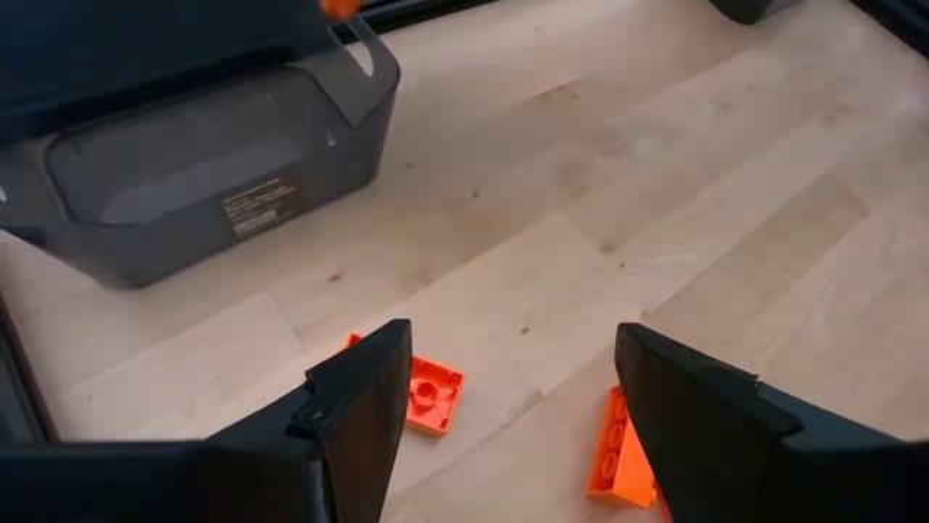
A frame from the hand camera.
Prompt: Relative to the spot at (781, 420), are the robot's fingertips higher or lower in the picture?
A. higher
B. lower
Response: A

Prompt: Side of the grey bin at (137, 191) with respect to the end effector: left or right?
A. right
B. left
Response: B

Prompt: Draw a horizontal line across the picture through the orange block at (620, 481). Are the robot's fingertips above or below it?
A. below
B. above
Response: B

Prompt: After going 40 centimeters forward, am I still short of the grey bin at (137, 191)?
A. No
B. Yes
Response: A

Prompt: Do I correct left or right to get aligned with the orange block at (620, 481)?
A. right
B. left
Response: A

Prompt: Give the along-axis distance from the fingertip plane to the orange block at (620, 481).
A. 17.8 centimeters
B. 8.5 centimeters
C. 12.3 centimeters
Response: B

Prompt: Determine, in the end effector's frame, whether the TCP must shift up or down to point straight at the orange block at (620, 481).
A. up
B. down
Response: B

